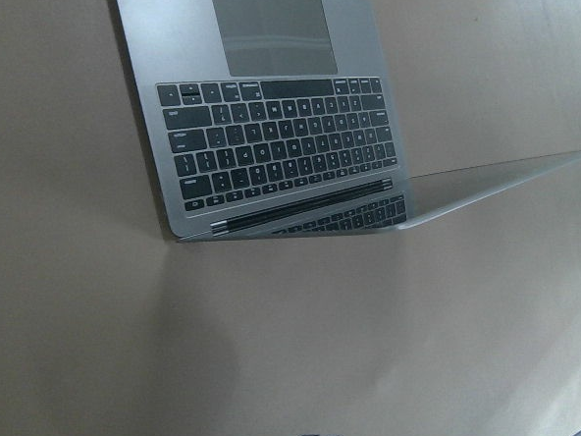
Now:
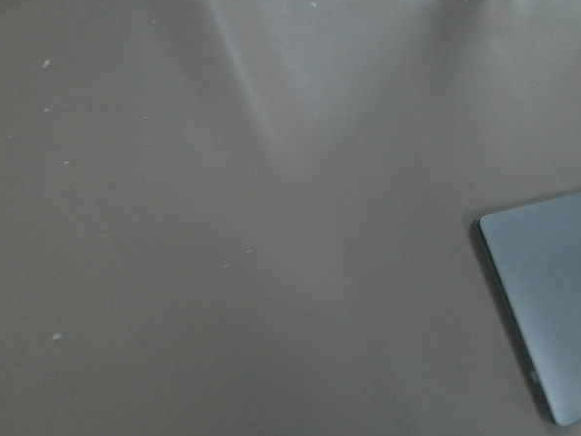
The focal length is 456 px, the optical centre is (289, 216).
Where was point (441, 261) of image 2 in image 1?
[41, 5]
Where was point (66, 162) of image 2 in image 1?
out of view
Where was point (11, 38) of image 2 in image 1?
out of view
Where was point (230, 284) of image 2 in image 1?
out of view
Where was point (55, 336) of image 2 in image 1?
out of view
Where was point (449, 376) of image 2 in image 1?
[25, 154]
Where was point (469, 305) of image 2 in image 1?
[80, 72]
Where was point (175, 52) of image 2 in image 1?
out of view
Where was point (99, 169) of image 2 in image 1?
out of view
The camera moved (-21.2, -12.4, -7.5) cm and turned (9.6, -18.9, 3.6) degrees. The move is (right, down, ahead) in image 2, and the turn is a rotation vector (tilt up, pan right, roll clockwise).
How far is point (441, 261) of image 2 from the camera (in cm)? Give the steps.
Same point in image 1: (41, 5)
Lens distortion: small
With the camera's turn undone = (41, 5) rotated by (-9.6, 18.9, -3.6) degrees = (211, 118)
Disparity in x = 211 - 441 = -230 px
Pixels from centre = 211 - 289 = -78 px
Depth = (focal length * move right - pixels from centre * move ahead) / disparity = (456 * (-21.2) - (-78) * (-7.5)) / (-230) = (-9667.2 - 585) / (-230) = -10252.2 / (-230) = 44.6 cm
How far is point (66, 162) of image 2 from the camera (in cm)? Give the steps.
Same point in image 1: out of view, so can't triangulate
Estimated depth ~ 35.5 cm
